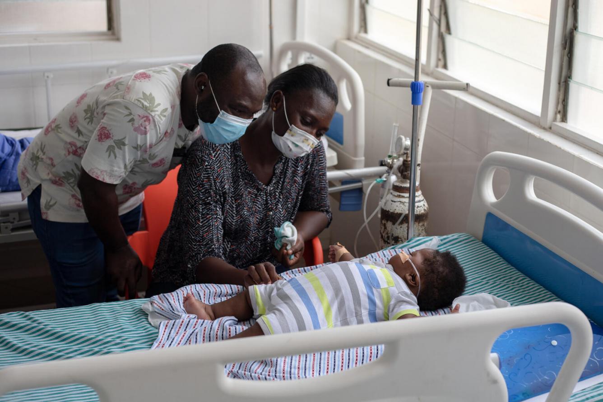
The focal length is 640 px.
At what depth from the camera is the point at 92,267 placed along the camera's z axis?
2354 millimetres

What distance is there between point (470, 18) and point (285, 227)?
1.50m

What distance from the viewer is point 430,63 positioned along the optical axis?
326 centimetres

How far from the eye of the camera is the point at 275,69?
3805 mm

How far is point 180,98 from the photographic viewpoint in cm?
211

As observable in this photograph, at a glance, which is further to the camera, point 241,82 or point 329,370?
point 241,82

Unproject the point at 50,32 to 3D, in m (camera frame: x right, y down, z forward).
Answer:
(-1.46, -0.98, 3.74)

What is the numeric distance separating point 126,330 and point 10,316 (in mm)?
364

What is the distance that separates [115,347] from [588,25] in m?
1.93

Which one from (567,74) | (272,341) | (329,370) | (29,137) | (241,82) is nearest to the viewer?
(272,341)

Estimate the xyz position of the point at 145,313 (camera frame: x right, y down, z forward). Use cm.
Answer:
(-48, 34, 197)

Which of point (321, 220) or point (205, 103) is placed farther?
point (321, 220)

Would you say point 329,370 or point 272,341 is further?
point 329,370

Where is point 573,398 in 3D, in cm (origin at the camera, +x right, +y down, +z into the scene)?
(66, 48, 157)

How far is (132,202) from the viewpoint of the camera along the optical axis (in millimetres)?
2453

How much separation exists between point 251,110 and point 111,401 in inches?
43.8

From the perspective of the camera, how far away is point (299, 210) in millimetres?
2479

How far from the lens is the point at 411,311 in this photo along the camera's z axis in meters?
1.79

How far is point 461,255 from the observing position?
2.30m

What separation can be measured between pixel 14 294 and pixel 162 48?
5.43ft

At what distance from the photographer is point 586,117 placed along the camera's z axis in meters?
2.39

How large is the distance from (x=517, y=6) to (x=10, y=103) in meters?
2.74

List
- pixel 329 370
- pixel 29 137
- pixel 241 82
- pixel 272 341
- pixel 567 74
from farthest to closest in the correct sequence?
pixel 29 137, pixel 567 74, pixel 241 82, pixel 329 370, pixel 272 341
